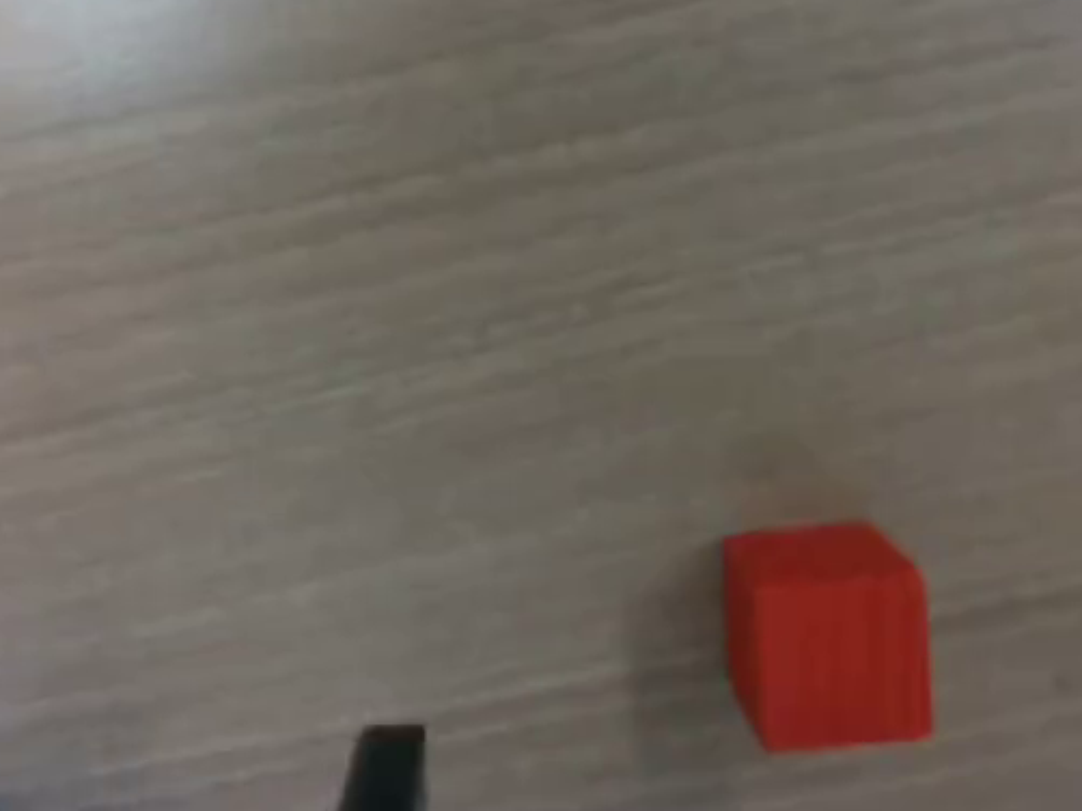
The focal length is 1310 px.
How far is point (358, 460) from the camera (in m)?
0.213
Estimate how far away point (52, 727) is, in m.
0.215
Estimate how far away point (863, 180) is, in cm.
21.2
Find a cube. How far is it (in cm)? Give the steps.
Pixel: (828, 658)
Endpoints: (817, 528), (838, 747)
Apparent size = sqrt((838 - 817)^2 + (747 - 528)^2) = 220 px
Real size ≈ 3.4 cm
Depth = focal length * real size / apparent size = 1310 * 3.4 / 220 = 20.2 cm
